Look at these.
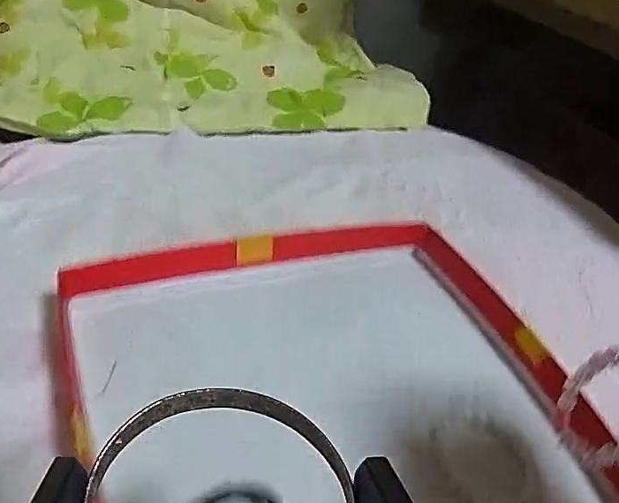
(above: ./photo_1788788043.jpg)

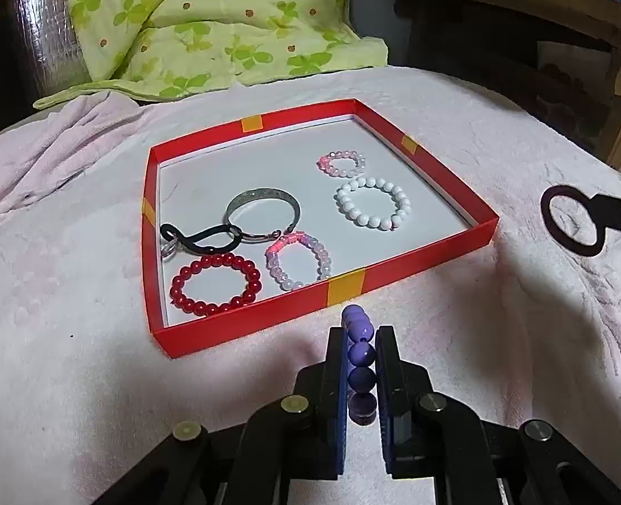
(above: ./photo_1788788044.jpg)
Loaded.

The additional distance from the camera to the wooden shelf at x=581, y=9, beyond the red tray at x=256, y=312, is eight centimetres.
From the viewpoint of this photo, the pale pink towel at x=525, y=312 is twenty-one centimetres away.
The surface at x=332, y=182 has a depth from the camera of thirty-three centimetres.
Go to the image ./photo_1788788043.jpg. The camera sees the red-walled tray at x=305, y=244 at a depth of thirty-seven centimetres.
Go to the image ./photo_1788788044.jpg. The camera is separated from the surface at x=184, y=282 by twenty-five centimetres.
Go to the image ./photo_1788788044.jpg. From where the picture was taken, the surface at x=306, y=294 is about twenty-one centimetres away.
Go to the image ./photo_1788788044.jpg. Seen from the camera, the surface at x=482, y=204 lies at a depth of twenty-six centimetres.
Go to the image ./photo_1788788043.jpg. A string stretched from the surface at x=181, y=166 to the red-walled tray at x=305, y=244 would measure nineteen centimetres.
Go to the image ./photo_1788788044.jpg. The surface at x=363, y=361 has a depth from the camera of eleven centimetres.
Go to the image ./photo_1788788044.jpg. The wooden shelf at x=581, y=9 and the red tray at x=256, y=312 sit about fifty-seven centimetres from each other.
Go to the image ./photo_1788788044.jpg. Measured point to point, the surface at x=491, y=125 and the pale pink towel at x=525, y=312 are thirty-four centimetres apart.
